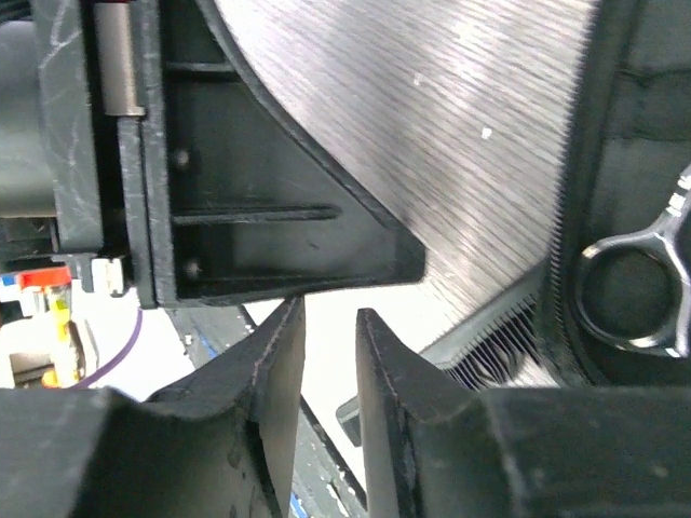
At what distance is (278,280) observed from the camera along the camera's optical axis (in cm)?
14.1

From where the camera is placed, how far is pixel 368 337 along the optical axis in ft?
0.36

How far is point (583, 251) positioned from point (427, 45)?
88mm

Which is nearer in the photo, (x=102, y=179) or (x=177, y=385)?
(x=177, y=385)

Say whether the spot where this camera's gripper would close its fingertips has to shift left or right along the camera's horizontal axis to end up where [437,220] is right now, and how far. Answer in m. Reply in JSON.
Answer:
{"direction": "right", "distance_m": 0.040}

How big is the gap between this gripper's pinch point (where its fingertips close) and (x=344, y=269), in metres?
0.02

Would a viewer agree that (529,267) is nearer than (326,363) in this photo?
Yes

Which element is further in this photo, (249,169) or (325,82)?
(325,82)

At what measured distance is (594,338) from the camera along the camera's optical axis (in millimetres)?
121

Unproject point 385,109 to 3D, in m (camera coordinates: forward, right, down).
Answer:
(0.179, 0.015, -0.057)

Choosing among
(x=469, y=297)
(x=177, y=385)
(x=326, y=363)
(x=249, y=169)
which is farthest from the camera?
(x=326, y=363)

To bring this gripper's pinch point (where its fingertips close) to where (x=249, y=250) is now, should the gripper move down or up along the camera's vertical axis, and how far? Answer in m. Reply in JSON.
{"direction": "up", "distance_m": 0.020}

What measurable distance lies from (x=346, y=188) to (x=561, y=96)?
0.211 feet

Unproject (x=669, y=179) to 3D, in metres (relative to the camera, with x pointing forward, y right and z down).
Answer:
(0.105, 0.072, -0.018)

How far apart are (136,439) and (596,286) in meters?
0.11

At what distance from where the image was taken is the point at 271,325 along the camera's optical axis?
118 millimetres

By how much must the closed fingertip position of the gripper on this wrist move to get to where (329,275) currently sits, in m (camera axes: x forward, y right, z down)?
(-0.003, 0.003, -0.012)

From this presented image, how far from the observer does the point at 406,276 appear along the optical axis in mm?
152

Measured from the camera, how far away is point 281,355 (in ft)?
0.36

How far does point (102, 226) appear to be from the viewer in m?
0.11

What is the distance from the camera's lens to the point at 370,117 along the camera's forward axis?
18.6cm

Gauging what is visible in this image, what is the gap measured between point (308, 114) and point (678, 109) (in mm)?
151

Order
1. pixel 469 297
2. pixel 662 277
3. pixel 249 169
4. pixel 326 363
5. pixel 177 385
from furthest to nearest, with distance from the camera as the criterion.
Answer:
pixel 326 363 > pixel 469 297 > pixel 249 169 > pixel 662 277 > pixel 177 385

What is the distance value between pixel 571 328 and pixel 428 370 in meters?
0.06

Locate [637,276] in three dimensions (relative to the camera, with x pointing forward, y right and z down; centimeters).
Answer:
(11.2, 6.9, 0.4)

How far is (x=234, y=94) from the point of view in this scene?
12.5cm

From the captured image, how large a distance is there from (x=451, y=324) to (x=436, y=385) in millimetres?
92
